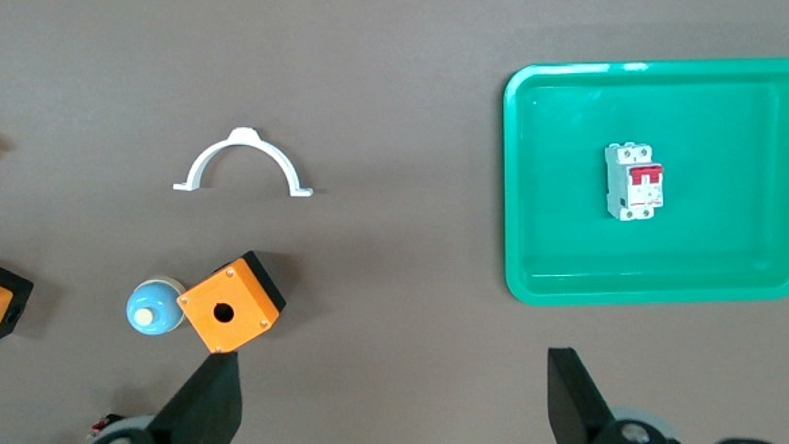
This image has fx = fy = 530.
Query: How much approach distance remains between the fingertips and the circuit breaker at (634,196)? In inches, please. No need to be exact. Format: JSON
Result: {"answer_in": 14}
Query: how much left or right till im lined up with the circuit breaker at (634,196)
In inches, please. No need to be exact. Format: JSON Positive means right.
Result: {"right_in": 9}
